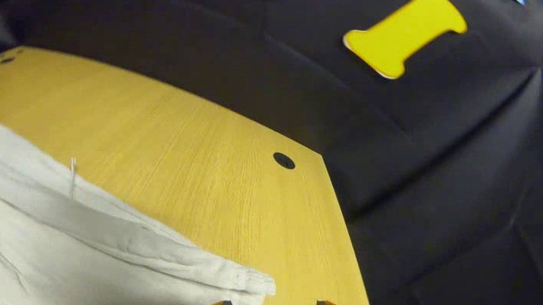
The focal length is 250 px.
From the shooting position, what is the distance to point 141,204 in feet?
0.847

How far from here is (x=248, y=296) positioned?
0.214 metres

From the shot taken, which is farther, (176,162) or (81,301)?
(176,162)

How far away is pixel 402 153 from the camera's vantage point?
0.658 metres

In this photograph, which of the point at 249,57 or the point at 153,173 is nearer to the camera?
the point at 153,173

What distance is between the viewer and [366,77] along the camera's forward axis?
52.1 cm

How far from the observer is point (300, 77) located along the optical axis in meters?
0.543

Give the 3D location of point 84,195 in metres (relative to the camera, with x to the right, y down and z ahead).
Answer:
(-0.202, 0.039, 0.206)

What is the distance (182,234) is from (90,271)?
0.121 meters

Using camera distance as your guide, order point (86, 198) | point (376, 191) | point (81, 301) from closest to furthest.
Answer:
point (81, 301) < point (86, 198) < point (376, 191)

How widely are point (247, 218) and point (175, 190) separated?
111mm

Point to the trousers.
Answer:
(38,263)

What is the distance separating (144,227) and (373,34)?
1.817 ft

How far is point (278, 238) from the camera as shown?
1.080 feet

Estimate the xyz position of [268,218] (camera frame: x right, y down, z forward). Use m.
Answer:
(-0.004, 0.112, 0.360)

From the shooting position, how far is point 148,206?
0.262 metres

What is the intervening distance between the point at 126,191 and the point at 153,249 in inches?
4.18

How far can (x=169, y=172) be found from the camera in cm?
33.2
